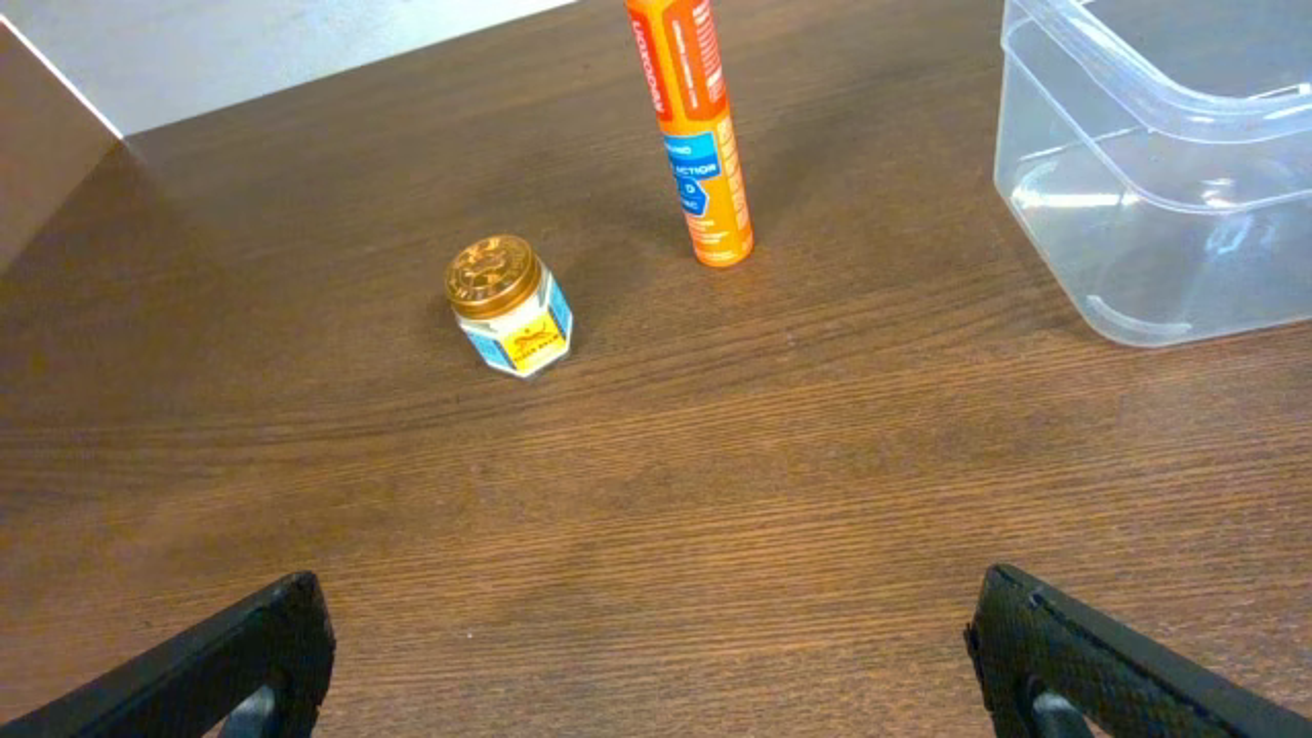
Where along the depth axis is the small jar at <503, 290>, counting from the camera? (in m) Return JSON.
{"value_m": 0.26}
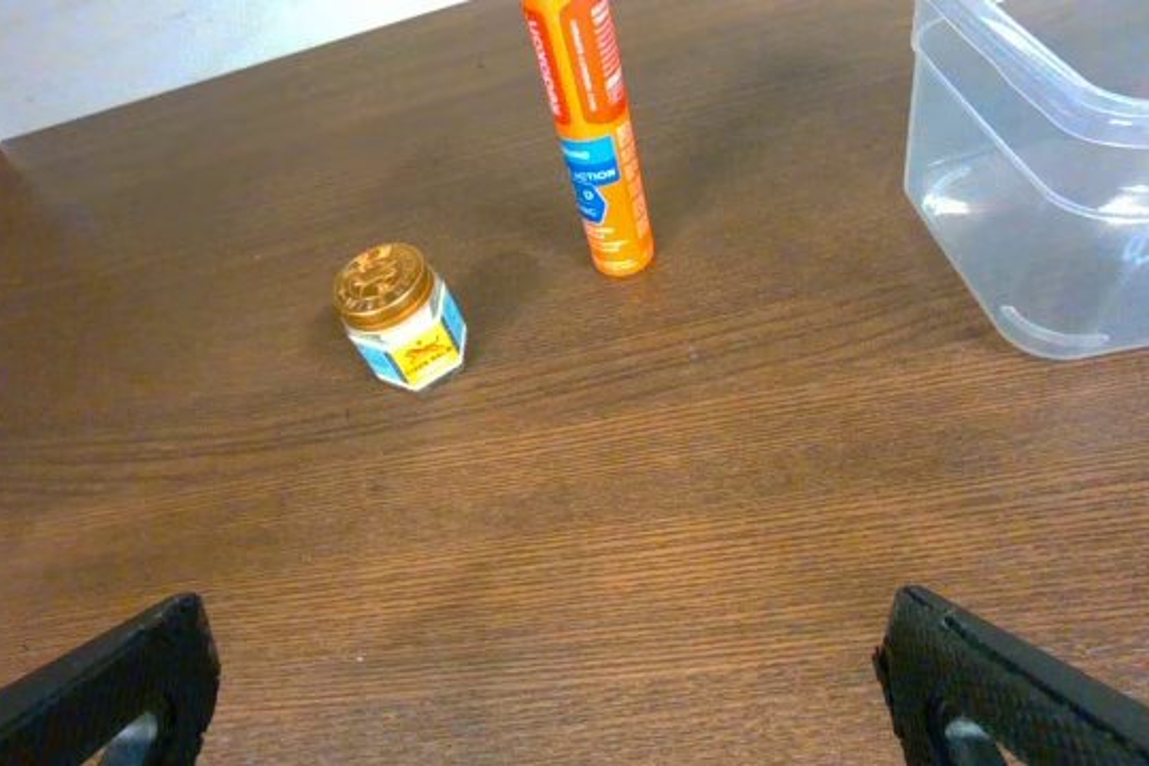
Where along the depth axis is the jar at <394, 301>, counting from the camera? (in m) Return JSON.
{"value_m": 0.26}
